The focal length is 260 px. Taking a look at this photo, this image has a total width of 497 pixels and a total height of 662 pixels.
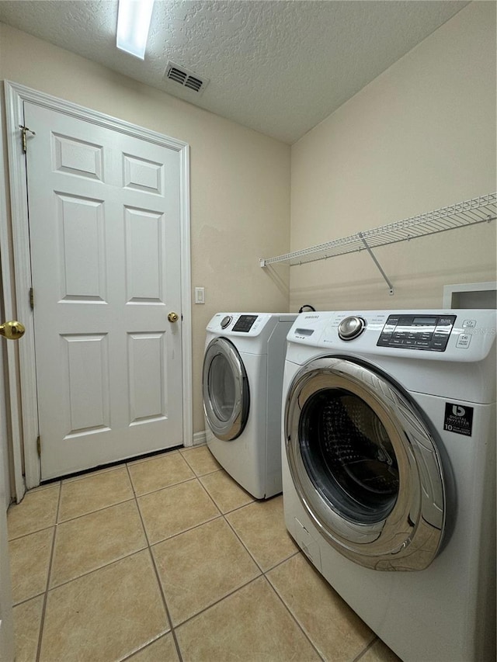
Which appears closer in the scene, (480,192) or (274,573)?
(274,573)

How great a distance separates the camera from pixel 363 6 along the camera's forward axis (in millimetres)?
1169

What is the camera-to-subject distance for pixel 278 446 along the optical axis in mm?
1311

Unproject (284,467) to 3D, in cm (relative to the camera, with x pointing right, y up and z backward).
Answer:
(14, -53, -102)

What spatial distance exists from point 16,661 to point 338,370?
1.16 meters

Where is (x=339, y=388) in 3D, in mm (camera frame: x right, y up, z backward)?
(262, -165, -759)

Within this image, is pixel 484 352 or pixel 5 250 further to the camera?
pixel 5 250

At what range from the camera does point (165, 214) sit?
1.67 m

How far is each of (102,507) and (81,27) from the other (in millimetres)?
2297

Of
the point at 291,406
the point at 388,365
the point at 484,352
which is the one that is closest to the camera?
the point at 484,352

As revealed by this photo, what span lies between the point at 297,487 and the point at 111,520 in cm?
89

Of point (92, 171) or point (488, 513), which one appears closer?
point (488, 513)

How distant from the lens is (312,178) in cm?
196

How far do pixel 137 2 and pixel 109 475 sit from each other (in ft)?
7.58

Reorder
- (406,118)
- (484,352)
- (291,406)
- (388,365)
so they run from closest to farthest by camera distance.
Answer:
(484,352) → (388,365) → (291,406) → (406,118)

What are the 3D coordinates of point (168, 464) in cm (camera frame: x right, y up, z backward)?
(-49, -82, -163)

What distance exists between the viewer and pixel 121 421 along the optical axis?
161 cm

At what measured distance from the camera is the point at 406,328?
0.67 metres

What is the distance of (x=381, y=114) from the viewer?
1.50 metres

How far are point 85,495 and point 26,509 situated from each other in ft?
0.79

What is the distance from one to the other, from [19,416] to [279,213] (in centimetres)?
212

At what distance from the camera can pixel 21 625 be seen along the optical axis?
2.57ft

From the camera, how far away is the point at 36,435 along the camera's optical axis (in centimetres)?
139
